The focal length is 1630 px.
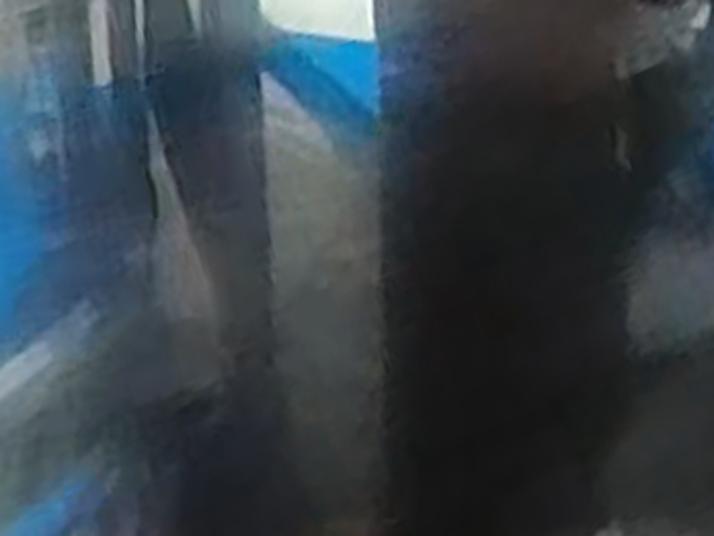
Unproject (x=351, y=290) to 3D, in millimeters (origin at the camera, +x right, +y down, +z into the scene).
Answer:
(-5, 27, 1929)

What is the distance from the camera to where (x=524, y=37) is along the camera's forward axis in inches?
67.74

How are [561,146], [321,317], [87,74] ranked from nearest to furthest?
1. [87,74]
2. [561,146]
3. [321,317]

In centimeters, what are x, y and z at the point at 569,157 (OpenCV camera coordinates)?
(23.0, -12.0, 175.4)

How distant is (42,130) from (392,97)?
127.3cm

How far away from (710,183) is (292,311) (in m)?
0.539

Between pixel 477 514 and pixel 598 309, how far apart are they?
299mm

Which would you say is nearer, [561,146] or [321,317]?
[561,146]

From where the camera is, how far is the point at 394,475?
1.940 m

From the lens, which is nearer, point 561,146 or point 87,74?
point 87,74

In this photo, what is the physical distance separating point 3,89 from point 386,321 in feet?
4.524

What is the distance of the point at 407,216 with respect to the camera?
1.868 meters

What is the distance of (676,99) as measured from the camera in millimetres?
1679

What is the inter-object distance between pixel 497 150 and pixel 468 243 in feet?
0.375

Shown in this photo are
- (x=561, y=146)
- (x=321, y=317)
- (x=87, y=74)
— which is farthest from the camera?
(x=321, y=317)

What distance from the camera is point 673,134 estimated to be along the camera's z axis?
5.564 ft

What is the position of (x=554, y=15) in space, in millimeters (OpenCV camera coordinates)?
(206, -263, 1686)

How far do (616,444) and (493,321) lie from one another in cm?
19.9

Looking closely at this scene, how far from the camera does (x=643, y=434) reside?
1.812m

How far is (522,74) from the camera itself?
5.700 ft

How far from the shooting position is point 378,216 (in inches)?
74.13

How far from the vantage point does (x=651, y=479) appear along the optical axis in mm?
1820
